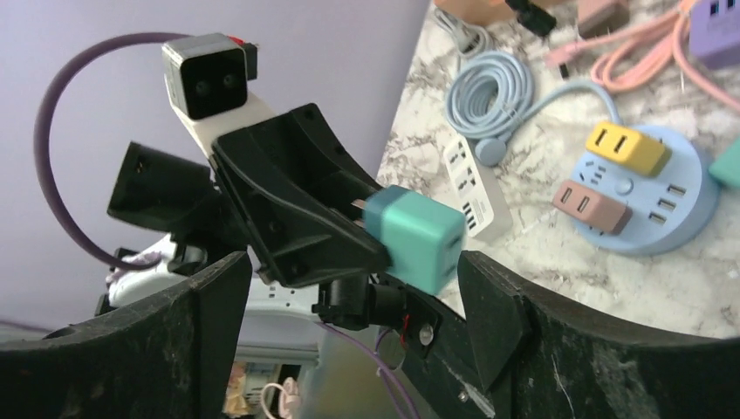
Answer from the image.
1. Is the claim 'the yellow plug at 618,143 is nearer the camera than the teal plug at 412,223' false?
Yes
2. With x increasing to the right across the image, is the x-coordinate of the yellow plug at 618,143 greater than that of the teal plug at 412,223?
Yes
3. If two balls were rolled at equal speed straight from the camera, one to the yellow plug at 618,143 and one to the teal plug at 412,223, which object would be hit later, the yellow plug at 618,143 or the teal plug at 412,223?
The yellow plug
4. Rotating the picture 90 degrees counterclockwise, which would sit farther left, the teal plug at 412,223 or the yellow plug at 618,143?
The yellow plug
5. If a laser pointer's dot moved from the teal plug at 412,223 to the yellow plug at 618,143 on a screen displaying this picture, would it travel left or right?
Right
